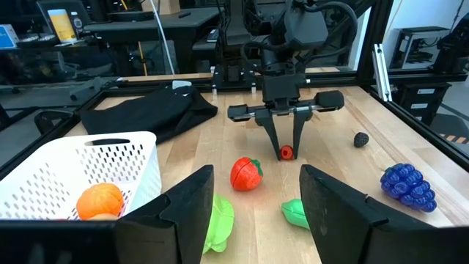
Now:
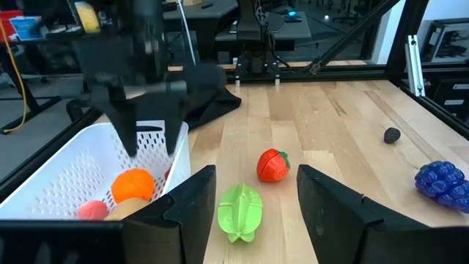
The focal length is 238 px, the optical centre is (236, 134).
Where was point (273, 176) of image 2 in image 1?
[246, 184]
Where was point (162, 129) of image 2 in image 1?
[129, 141]
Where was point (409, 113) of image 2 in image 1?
[377, 117]
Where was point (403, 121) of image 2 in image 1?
[372, 125]
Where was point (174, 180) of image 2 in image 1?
[142, 194]
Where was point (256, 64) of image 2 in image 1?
[232, 73]
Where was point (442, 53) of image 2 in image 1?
[411, 59]
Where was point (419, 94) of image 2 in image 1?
[387, 99]
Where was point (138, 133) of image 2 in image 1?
[105, 146]
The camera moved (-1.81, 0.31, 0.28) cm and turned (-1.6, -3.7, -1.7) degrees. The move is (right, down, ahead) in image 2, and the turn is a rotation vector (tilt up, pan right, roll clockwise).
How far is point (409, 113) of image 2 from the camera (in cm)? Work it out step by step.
Match in image 1: (377, 117)
Lens distortion: small
Corrected for the turn = (377, 117) rotated by (1.6, 3.7, 1.7) degrees = (400, 114)
Shift in x = 400 − 409 = -9 px, too small to triangulate
Depth ≈ 48.4 cm
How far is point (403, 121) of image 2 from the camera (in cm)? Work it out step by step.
Match in image 1: (372, 125)
Lens distortion: small
Corrected for the turn = (372, 125) rotated by (1.6, 3.7, 1.7) degrees = (394, 122)
Shift in x = 394 − 403 = -9 px, too small to triangulate
Depth ≈ 46.1 cm
